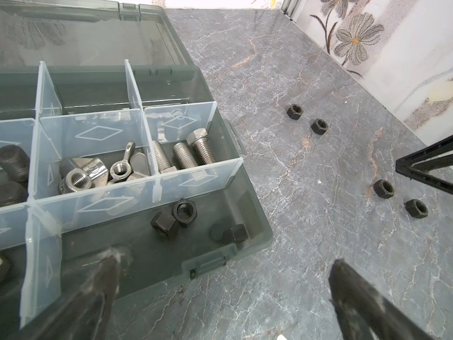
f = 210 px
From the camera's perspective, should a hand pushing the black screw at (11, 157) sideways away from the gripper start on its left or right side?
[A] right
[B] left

A

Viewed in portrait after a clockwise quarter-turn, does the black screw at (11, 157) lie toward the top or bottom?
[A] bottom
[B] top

B

